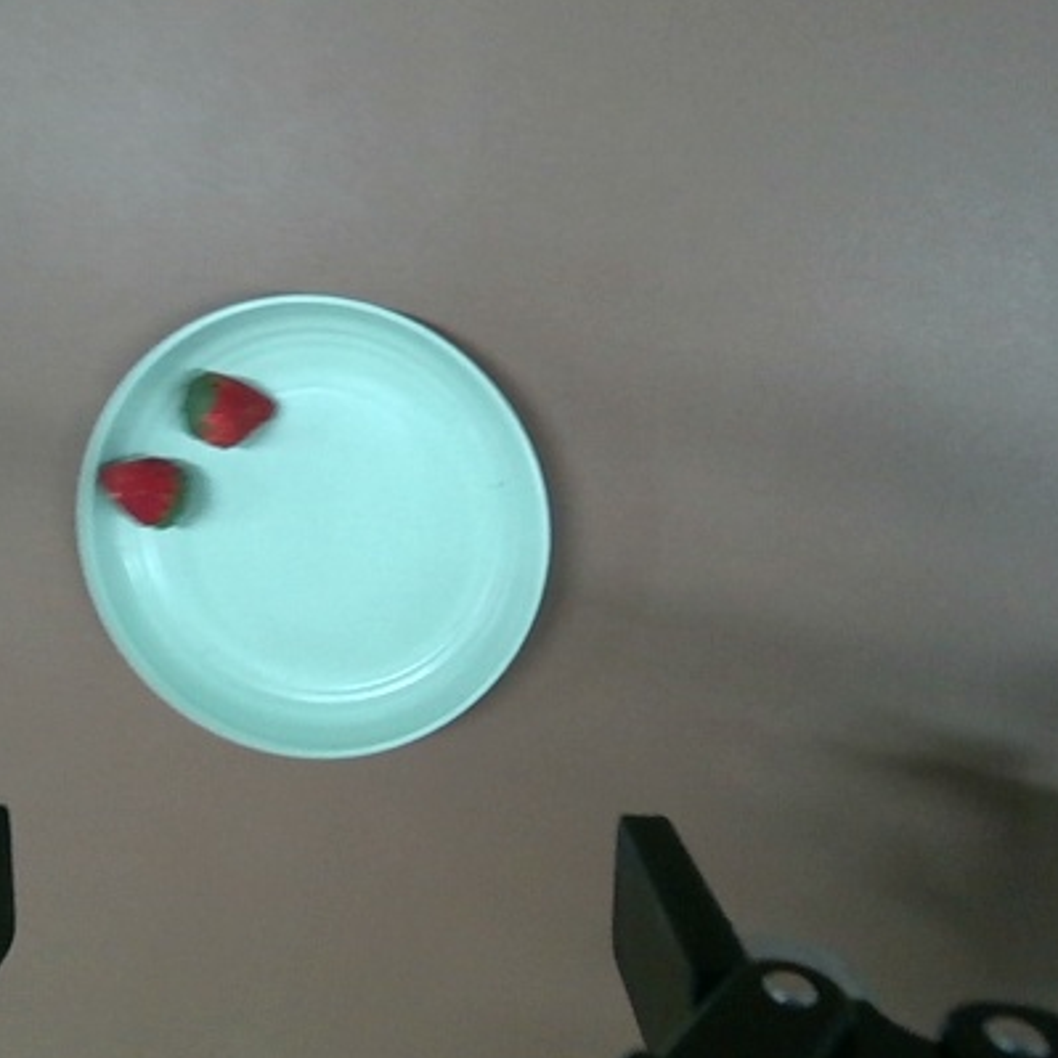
To pick up the red strawberry @ (x=226, y=407), how wide is it across? I need it in mm.
32 mm
How broad is the mint-green plate? I need it in mm.
198 mm
Depth of the red strawberry @ (x=226, y=407) from the viewer? I need it in mm.
419 mm
distance camera the mint-green plate
I need it in mm.
453 mm
